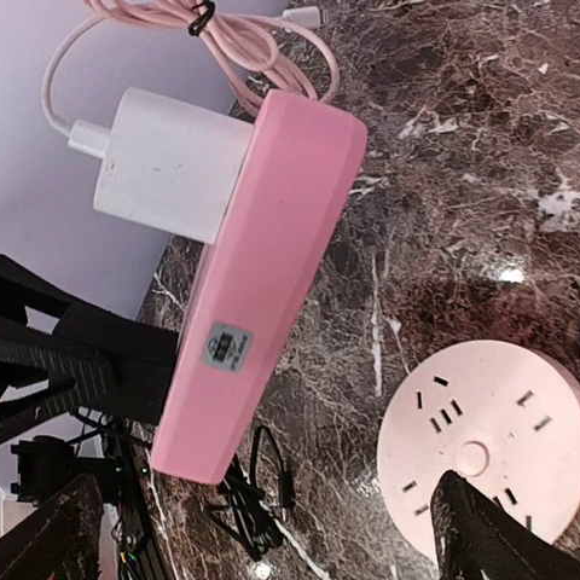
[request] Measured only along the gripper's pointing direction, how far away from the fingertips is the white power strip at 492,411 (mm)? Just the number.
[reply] 48
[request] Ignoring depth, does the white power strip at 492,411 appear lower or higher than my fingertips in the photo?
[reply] Higher.
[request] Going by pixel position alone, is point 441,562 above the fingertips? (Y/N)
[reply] N.
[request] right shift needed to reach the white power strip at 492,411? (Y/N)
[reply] Y.
